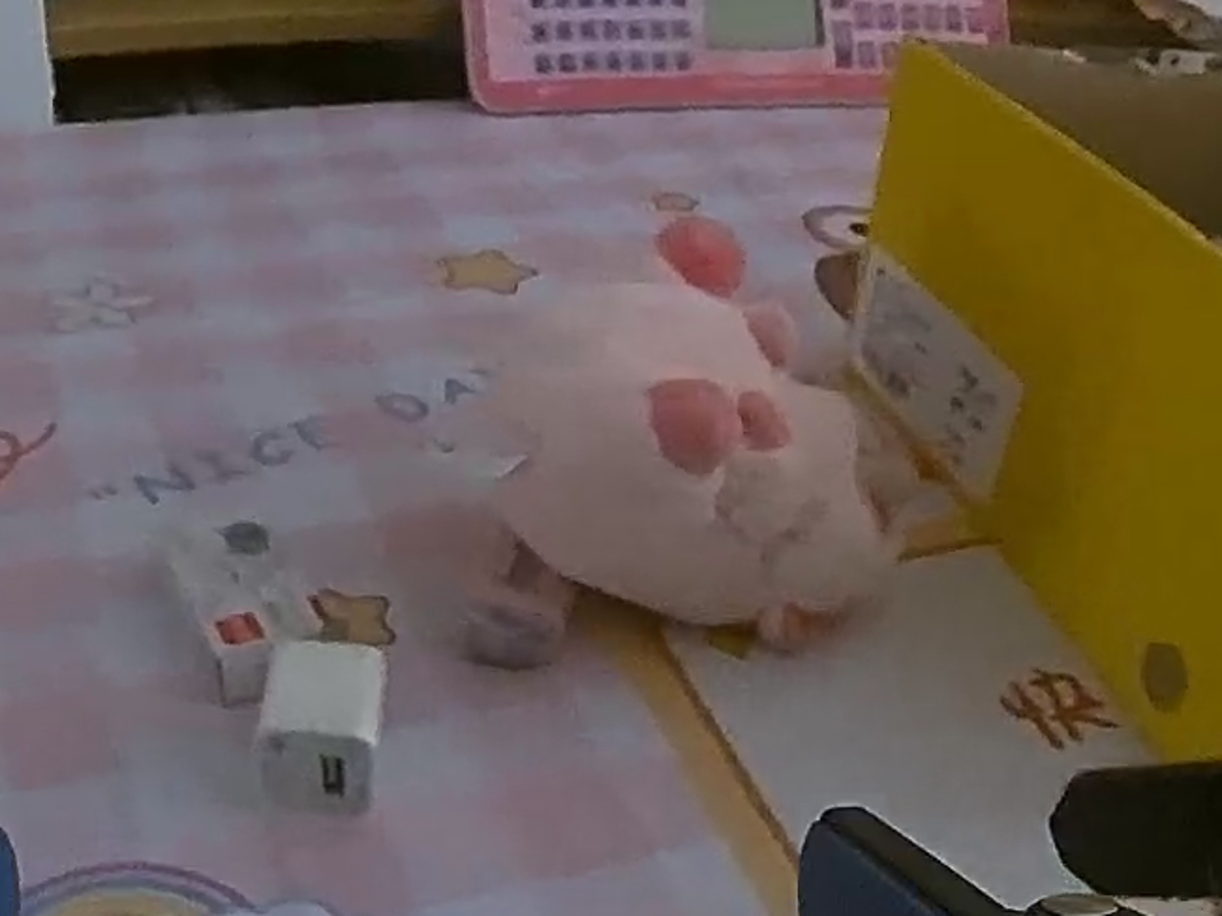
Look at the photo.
From the yellow box at <1153, 430> to the pink plush toy at <684, 473> it is 13 cm.
The longest visible dimension of the white charger at <329, 693> is 4 cm.
The white charger at <329, 693> lies at roughly 30 cm from the camera.
The distance between the lens and the pink plush toy at <684, 473> is 30 cm.
The camera sees the yellow box at <1153, 430> at a depth of 31 cm.
